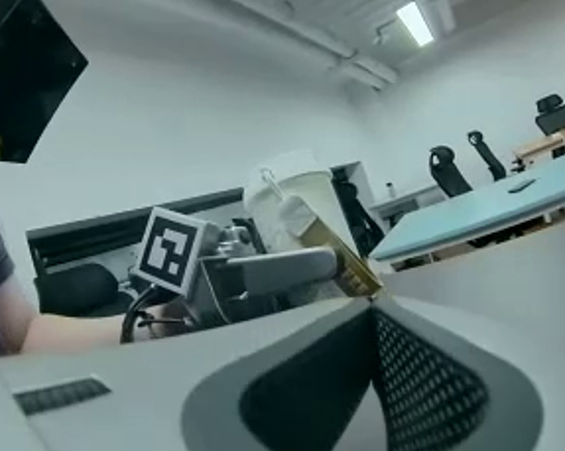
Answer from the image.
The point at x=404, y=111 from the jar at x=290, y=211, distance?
4.26 meters
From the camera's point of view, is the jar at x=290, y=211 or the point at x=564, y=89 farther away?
the point at x=564, y=89
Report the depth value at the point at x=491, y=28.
2.66 meters
